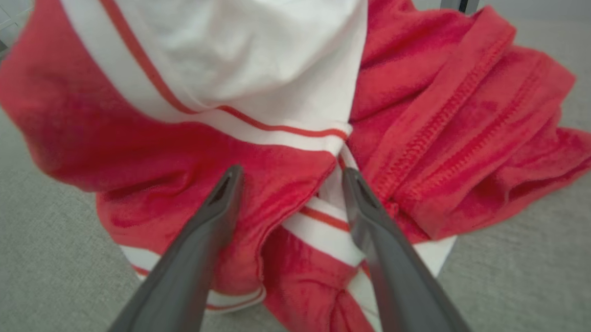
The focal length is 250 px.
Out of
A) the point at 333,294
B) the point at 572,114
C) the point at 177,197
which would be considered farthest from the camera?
the point at 572,114

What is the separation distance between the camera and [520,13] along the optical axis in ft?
1.323

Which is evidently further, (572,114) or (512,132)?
(572,114)

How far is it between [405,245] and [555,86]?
0.098 metres

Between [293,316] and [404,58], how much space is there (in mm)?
123

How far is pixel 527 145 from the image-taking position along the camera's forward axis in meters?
0.097

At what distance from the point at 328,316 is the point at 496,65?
12.3 cm

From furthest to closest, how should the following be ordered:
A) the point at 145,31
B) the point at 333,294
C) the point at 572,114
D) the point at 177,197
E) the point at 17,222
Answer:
1. the point at 17,222
2. the point at 572,114
3. the point at 177,197
4. the point at 333,294
5. the point at 145,31

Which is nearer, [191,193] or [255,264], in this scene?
[255,264]

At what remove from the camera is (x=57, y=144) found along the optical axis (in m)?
0.072

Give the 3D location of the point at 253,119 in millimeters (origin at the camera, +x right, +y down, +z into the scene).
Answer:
(-19, -21, 113)

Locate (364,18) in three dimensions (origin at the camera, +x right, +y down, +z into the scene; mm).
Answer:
(34, -74, 123)

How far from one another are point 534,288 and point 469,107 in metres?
0.072

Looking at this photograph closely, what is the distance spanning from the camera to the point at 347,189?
0.306ft

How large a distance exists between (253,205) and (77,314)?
0.361 feet

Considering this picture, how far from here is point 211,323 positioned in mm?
102

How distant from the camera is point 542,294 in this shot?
0.277ft

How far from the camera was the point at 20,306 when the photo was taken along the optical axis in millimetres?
127

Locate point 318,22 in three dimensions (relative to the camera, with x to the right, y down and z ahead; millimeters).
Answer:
(11, -68, 115)

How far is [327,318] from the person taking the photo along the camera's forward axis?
8.1 cm

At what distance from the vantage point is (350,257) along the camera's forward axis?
88mm

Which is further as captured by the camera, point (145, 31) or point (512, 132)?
point (512, 132)

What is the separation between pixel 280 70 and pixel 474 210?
3.82 inches
